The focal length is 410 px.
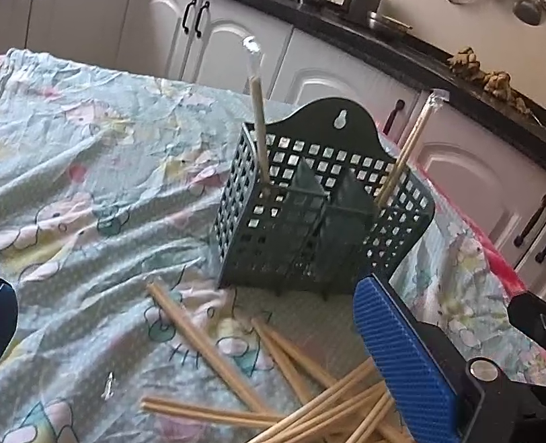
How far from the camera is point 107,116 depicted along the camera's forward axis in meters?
0.503

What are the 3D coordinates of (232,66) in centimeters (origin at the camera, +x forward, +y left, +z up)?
(118.6, 11.2, 46.5)

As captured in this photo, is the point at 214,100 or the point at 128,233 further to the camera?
the point at 214,100

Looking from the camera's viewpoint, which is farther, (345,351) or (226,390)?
(345,351)

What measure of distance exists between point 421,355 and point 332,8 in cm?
162.2

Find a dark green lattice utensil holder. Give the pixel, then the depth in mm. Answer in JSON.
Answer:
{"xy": [315, 215], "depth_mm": 325}

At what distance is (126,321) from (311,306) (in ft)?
0.551

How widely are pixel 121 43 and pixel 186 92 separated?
1.095 meters

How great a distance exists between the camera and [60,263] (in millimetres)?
289

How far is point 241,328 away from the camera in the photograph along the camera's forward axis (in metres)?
0.318

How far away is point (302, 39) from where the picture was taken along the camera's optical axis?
100.4cm

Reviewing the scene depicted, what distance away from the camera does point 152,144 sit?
49.0 cm

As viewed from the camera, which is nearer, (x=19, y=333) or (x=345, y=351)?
(x=19, y=333)

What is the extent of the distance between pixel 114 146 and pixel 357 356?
348 mm

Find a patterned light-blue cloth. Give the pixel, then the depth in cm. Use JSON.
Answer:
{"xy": [19, 228], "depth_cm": 29.7}

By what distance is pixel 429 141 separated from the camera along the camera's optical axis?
2.837 feet

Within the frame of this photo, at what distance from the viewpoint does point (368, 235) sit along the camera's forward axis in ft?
1.164

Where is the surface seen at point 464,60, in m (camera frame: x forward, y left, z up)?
(1.083, -0.599, 0.447)

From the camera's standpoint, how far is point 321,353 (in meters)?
0.329
